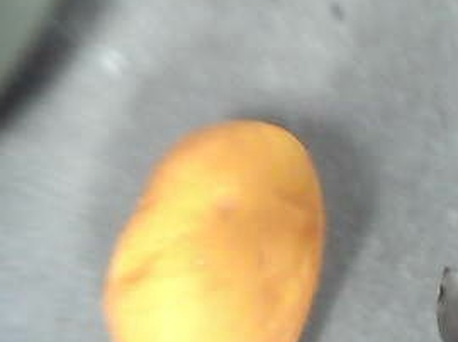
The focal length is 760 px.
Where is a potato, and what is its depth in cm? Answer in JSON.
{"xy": [217, 253], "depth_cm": 21.0}
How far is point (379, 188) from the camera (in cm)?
26.2
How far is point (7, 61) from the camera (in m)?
0.273
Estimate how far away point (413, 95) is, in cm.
26.7
